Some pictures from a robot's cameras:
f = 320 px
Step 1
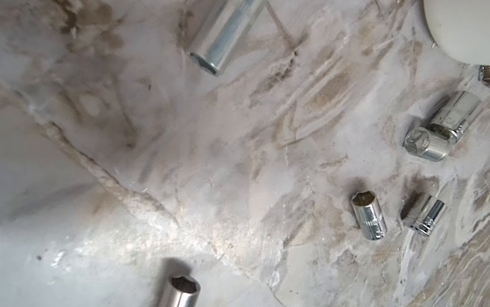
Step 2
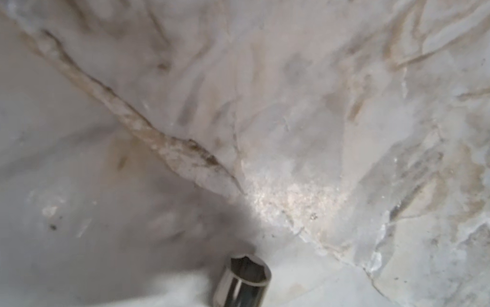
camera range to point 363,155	109 mm
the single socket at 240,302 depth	98 mm
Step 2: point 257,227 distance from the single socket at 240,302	22 mm
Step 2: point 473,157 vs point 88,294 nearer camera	point 88,294
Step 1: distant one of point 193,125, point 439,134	point 439,134
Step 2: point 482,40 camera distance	106 mm
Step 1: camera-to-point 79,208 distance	124 mm
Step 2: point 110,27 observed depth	78 mm
